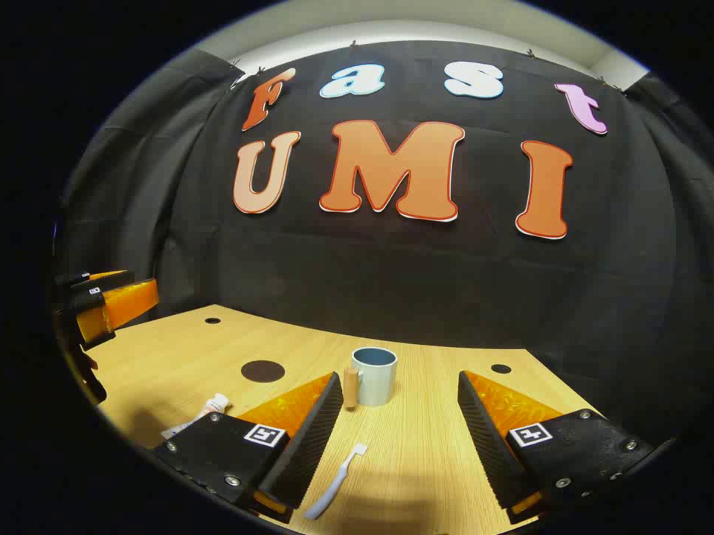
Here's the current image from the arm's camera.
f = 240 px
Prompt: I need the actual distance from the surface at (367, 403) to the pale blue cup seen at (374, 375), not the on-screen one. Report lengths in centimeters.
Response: roughly 7.0 centimeters

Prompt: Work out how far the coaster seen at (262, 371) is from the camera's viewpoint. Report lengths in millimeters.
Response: roughly 410 millimeters

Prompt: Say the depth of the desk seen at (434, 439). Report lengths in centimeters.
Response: roughly 23.7 centimeters

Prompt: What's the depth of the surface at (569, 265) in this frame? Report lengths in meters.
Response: roughly 0.449 meters

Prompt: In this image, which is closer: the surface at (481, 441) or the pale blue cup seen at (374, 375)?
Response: the surface at (481, 441)

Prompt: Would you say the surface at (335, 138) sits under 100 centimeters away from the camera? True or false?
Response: true

